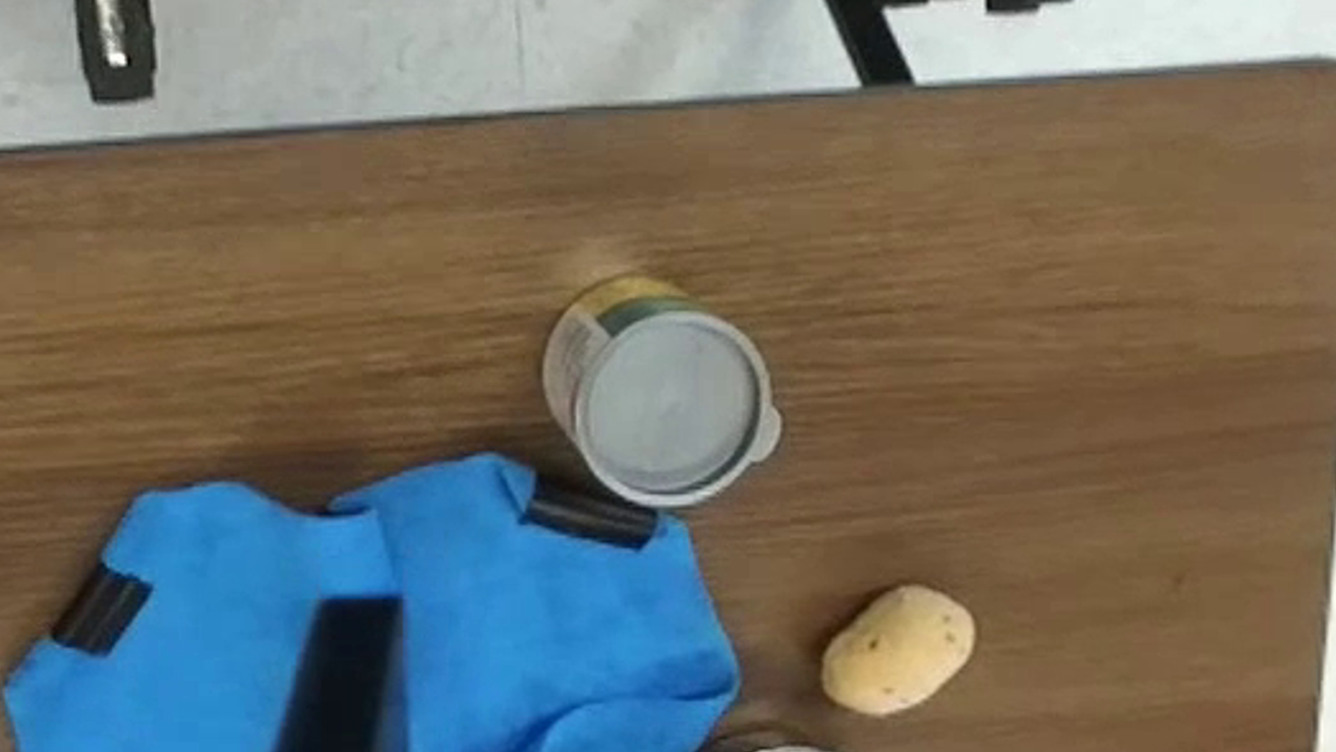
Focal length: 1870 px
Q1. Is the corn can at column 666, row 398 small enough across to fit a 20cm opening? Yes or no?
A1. Yes.

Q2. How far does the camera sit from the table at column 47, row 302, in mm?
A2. ~626mm.

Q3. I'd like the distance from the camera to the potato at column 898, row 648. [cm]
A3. ~71.5cm.

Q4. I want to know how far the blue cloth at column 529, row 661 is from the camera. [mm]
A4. ~699mm.

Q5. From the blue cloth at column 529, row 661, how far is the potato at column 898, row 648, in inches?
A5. ~5.6in.

